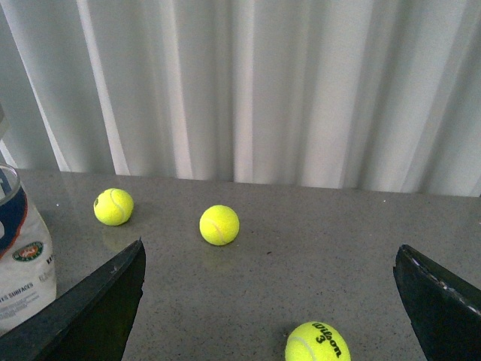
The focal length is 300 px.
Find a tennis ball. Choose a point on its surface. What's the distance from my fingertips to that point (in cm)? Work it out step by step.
Where the fingertips would meet: pixel (264, 251), depth ≈ 10.0 cm
Tennis ball: pixel (314, 341), depth ≈ 31.1 cm
Ahead = object depth − fingertip depth = 31.1 − 10.0 = 21.1 cm
Right of the fingertips ≈ 6.9 cm
Down from the fingertips ≈ 14.2 cm
Straight-line distance = √(ahead² + right² + down²) = √(21.1² + 6.9² + 14.2²) = 26.4 cm
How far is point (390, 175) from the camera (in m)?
0.68
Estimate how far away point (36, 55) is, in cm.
59.4
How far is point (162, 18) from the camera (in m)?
0.56
